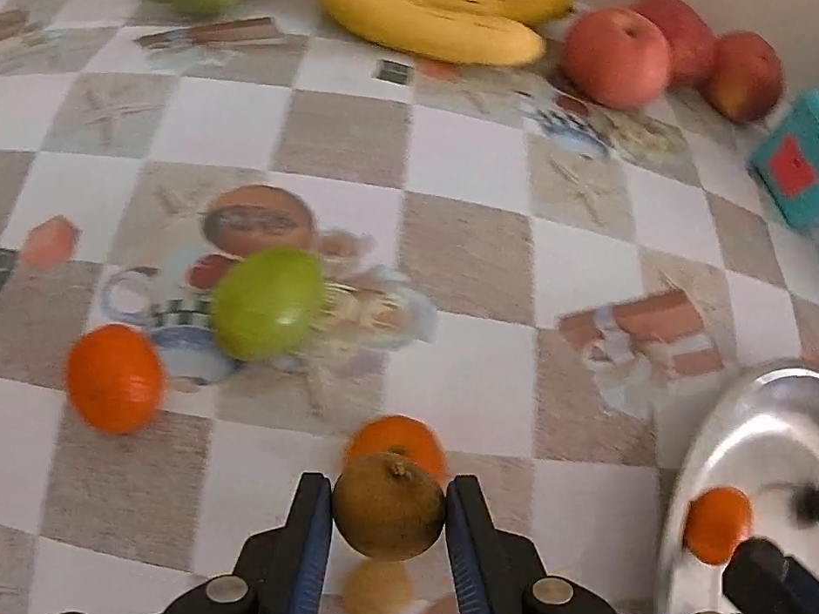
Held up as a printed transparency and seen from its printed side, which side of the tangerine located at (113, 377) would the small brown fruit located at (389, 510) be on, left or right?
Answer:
Right.
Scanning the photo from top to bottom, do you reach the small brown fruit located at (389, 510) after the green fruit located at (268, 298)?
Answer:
Yes.
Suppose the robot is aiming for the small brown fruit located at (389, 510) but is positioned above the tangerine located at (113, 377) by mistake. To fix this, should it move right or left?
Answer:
Right.
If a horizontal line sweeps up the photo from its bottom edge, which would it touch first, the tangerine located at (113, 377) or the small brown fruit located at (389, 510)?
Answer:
The small brown fruit.
